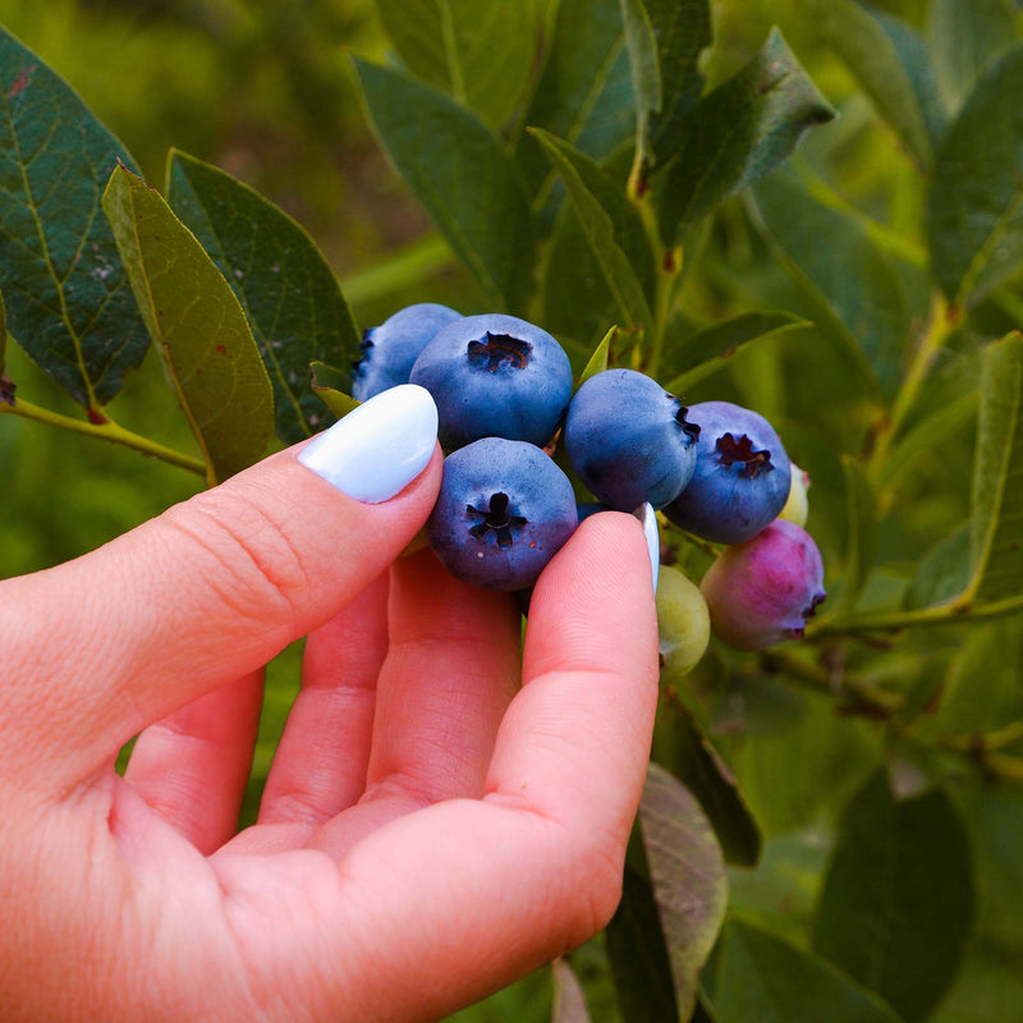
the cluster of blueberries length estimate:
5 centimeters
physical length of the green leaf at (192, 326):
4 centimeters
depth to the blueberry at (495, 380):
17 centimeters
